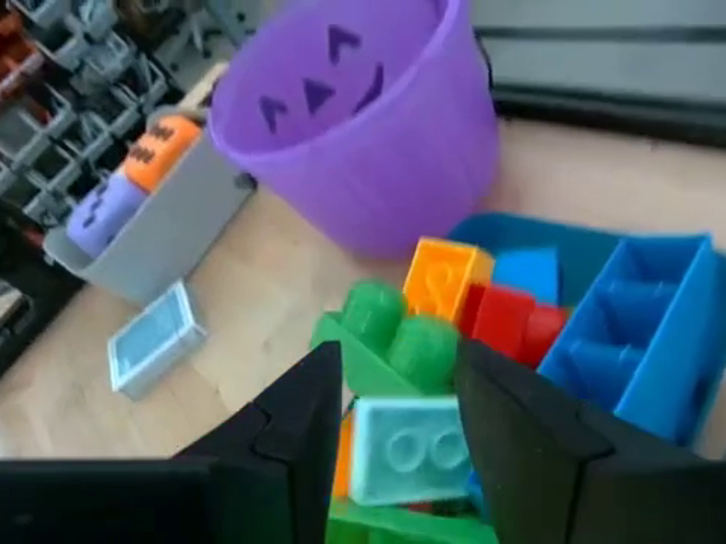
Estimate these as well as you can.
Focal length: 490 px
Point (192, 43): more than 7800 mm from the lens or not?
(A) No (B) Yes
(A)
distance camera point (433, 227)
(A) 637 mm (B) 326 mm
(B)
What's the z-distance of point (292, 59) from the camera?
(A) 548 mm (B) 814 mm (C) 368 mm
(C)
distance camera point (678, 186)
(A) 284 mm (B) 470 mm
(A)
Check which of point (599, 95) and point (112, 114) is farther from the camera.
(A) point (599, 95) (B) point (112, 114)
(B)
